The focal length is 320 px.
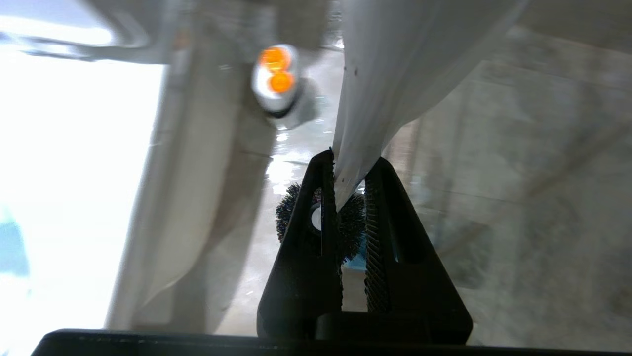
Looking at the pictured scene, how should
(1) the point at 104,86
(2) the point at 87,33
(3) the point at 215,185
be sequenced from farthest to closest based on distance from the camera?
(3) the point at 215,185
(1) the point at 104,86
(2) the point at 87,33

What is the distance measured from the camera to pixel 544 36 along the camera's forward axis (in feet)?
2.145

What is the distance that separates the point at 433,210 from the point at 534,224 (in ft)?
0.703

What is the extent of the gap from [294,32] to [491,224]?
1.854ft

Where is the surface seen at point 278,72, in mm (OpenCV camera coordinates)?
(-46, -133, 400)

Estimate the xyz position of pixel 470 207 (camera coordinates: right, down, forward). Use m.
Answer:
(0.317, 0.059, 0.638)

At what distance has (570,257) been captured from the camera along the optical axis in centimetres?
64.1

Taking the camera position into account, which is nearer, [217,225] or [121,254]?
[121,254]

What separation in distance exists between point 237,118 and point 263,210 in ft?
0.644

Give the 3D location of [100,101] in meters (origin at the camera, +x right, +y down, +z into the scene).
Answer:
(-0.158, -0.057, 0.232)

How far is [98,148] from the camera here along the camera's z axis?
9.25 inches

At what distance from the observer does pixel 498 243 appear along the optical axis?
638 millimetres

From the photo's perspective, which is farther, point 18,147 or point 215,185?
point 215,185

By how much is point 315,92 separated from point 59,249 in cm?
51.5

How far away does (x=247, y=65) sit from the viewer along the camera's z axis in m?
0.651

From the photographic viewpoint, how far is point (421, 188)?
24.98 inches

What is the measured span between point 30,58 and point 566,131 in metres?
0.845

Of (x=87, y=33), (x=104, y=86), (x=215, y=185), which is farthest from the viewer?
(x=215, y=185)

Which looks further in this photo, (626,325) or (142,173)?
(626,325)

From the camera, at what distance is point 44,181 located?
237mm

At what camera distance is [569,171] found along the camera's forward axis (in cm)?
64.6

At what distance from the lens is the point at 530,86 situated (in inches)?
25.53

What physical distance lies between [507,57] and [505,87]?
6.4 centimetres
